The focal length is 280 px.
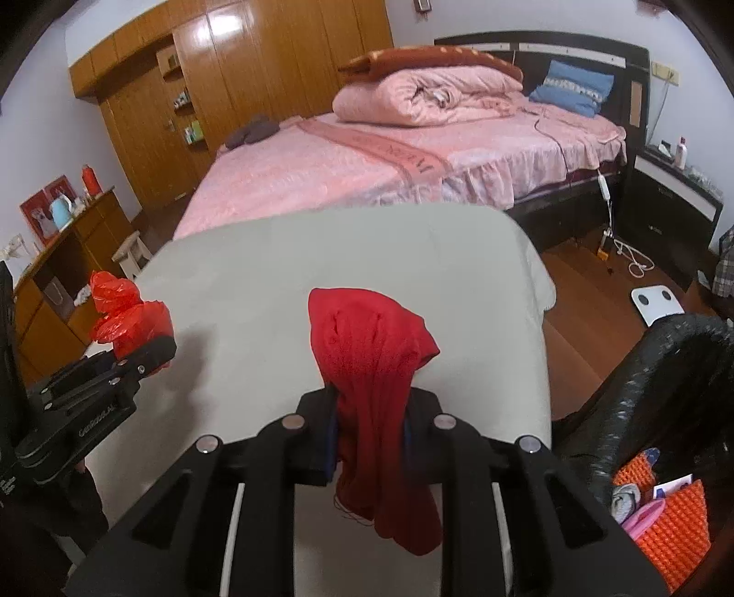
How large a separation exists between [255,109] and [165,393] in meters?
3.075

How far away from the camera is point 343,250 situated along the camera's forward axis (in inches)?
10.96

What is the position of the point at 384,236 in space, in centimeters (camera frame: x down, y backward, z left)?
(-6.6, -28.2, -1.7)

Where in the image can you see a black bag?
(664, 367)

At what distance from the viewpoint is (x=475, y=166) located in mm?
633

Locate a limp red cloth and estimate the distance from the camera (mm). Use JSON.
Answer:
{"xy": [367, 349], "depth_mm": 101}

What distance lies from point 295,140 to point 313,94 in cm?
200.4

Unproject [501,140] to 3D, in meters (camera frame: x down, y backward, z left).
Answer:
(-0.495, -0.691, -0.411)

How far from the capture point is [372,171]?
61.1 cm

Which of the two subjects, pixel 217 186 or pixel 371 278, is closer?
pixel 371 278

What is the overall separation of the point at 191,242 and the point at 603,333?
3.571 feet

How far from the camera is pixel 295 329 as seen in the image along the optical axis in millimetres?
218

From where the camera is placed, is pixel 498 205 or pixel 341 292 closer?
pixel 341 292

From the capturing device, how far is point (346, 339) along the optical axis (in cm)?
10.6

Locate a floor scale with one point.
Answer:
(654, 300)

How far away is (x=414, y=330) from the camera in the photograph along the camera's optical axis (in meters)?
0.107

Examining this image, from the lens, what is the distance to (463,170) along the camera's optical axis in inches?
24.81

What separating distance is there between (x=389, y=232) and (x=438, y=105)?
2.769 ft

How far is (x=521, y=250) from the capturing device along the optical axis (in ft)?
0.821
